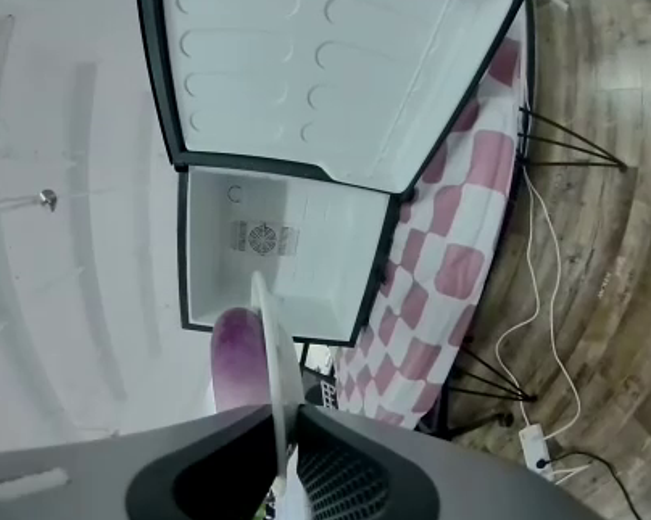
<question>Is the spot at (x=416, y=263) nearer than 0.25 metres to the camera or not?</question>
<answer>Nope</answer>
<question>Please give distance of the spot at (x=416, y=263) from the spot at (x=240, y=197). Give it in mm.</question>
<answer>About 510 millimetres</answer>
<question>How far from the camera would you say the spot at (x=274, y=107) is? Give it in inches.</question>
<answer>About 13.7 inches</answer>
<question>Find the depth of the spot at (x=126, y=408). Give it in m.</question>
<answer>About 2.563 metres</answer>
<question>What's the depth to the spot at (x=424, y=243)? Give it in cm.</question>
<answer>About 46.3 centimetres</answer>
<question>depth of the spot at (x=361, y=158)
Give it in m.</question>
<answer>About 0.410 metres</answer>
